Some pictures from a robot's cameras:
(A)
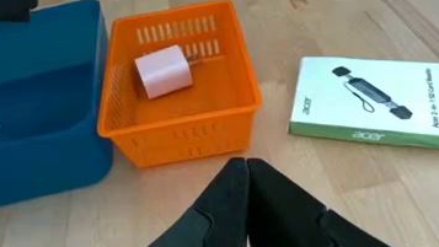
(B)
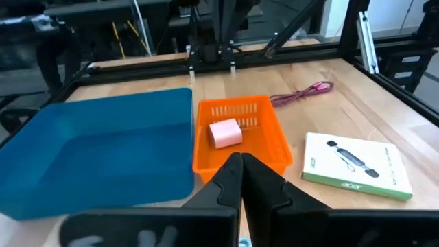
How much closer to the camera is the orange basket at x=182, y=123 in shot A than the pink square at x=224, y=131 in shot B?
7.2 cm
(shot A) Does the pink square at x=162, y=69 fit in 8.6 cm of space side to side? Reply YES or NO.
YES
